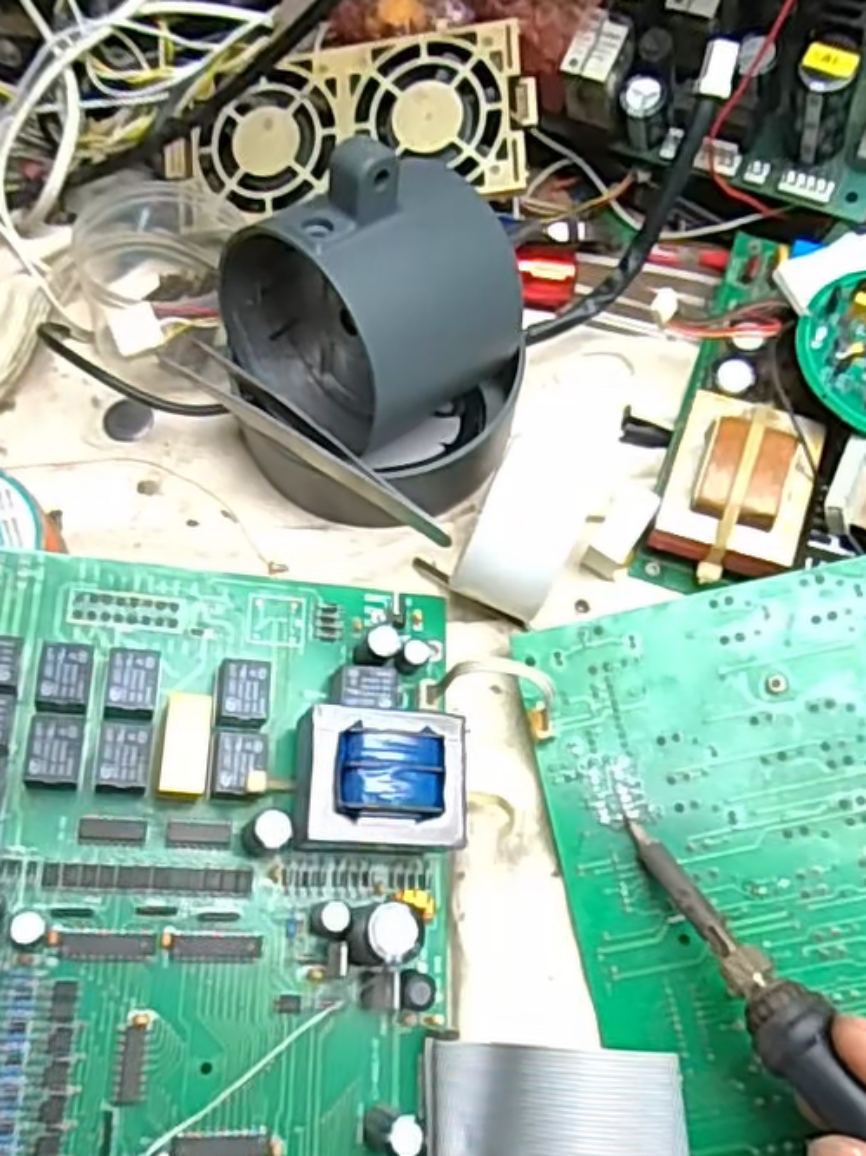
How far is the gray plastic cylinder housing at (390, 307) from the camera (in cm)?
33.9
